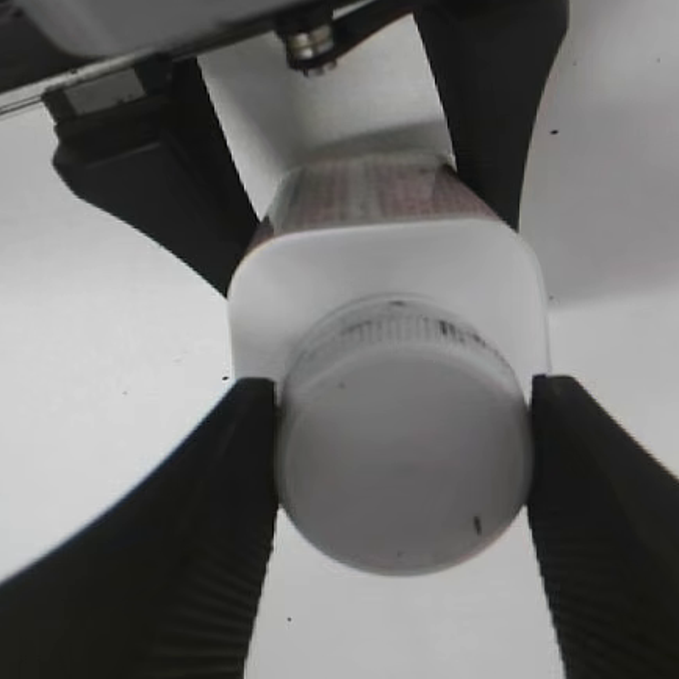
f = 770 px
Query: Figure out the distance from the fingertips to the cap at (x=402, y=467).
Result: Distance is 1.1 cm.
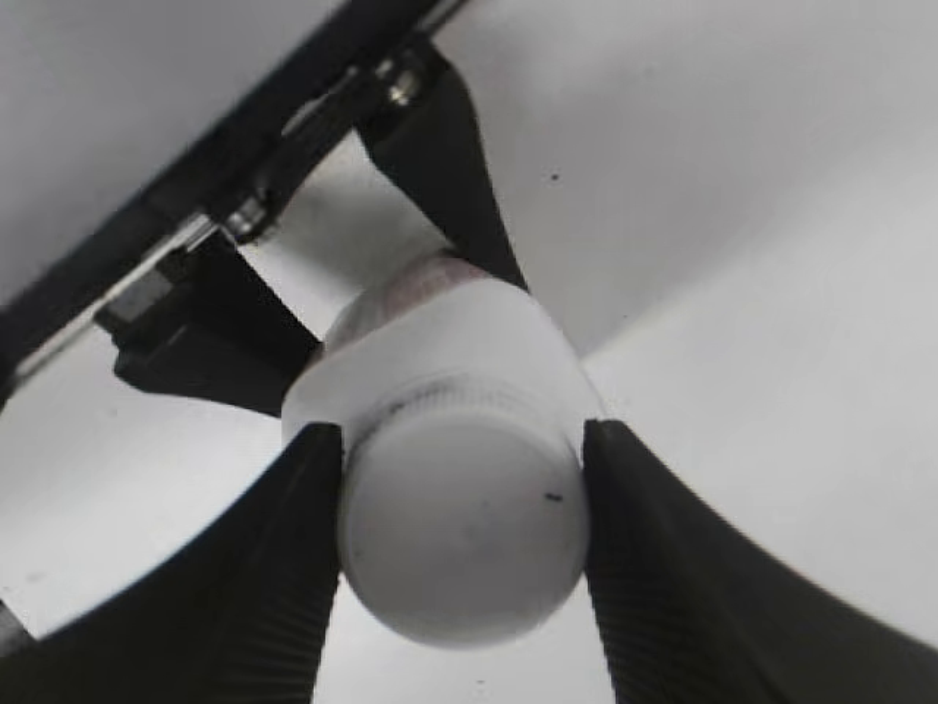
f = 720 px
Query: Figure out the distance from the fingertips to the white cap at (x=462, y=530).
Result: Distance is 1.3 cm.
